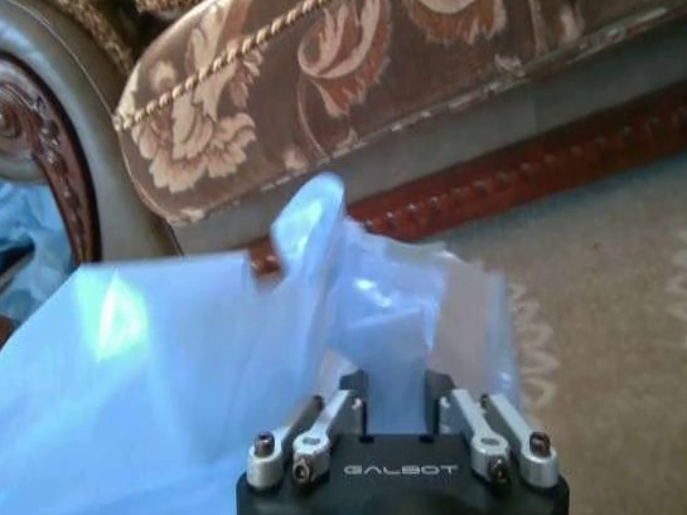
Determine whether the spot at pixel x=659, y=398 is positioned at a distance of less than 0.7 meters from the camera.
Yes.
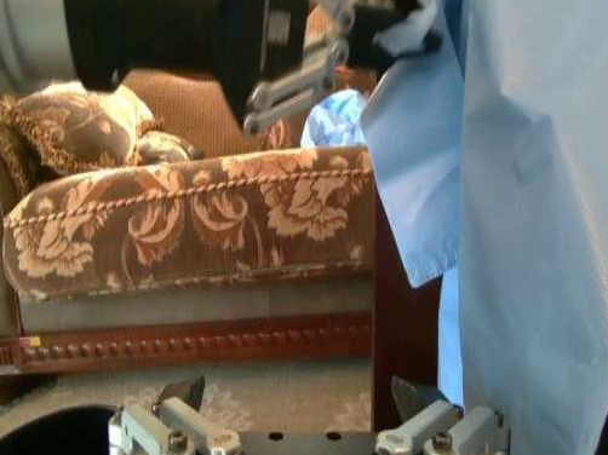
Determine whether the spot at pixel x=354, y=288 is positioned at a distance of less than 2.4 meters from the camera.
Yes.
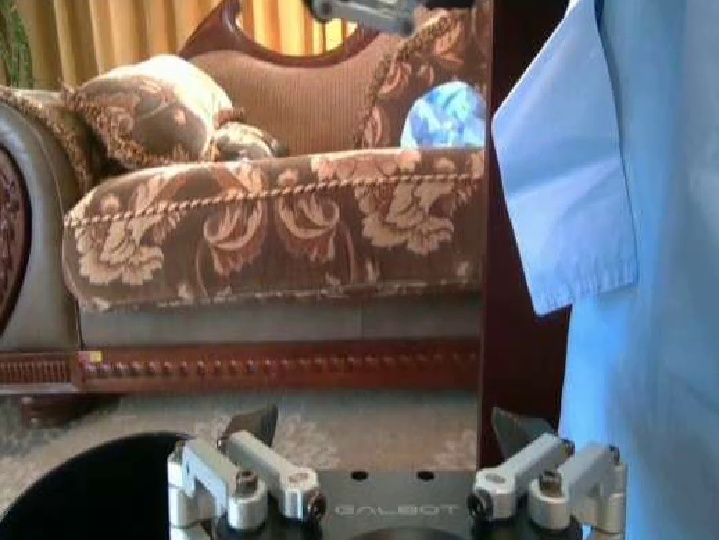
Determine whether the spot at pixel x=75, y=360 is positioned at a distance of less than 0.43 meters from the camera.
No.
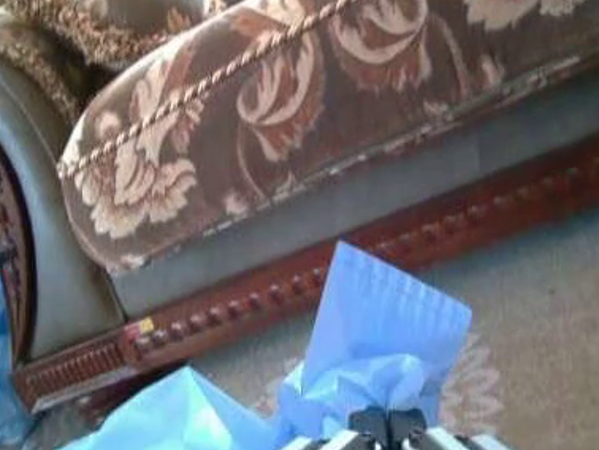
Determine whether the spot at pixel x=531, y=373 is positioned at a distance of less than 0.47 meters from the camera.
No.
